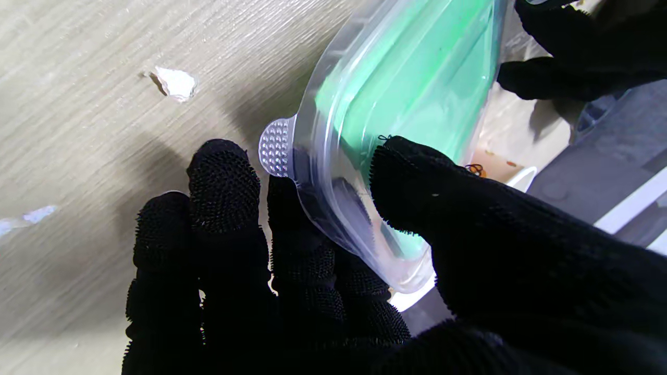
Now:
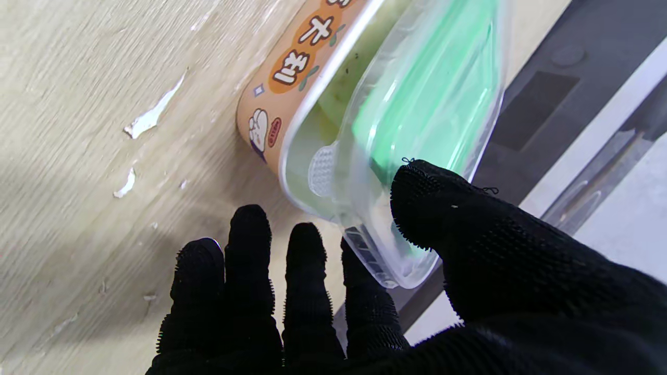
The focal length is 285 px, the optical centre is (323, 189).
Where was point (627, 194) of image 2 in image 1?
hidden
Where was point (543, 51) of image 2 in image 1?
[537, 179]
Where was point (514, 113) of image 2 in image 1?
hidden
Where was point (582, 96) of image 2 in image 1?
hidden
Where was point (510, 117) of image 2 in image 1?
hidden
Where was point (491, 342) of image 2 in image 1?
on the gripper
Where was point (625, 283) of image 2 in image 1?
on the gripper
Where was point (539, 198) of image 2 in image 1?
hidden
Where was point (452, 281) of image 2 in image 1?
on the gripper
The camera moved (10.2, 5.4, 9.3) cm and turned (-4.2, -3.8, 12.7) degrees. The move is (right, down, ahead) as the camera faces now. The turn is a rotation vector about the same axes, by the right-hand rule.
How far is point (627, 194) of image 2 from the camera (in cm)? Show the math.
Same point in image 1: hidden, so can't triangulate
Estimated depth ≈ 31.6 cm
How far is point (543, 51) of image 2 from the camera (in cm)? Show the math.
Same point in image 1: (537, 179)
Lens distortion: small
With the camera's turn undone = (537, 179) rotated by (4.2, 3.8, -12.7) degrees = (560, 105)
Parallax in y = 105 - 51 = 54 px
Pixels from centre = 105 - 189 = -84 px
Depth = (focal length × move down - pixels from centre × move ahead) / parallax = (285 × 5.4 - (-84) × 9.3) / 54 = (1539 - (-781.2)) / 54 = 2320.2 / 54 = 43.0 cm
